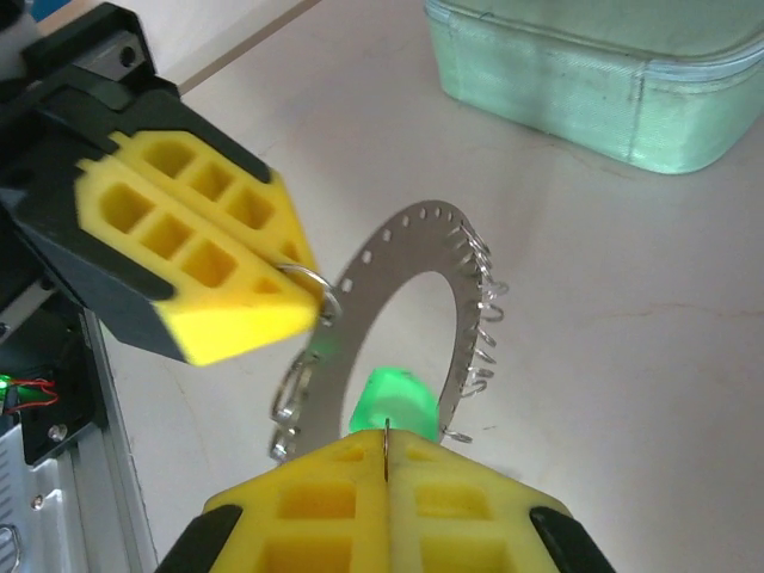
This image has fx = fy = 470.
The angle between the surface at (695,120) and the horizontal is 90°.
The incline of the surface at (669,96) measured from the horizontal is 90°.
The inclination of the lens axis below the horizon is 56°.
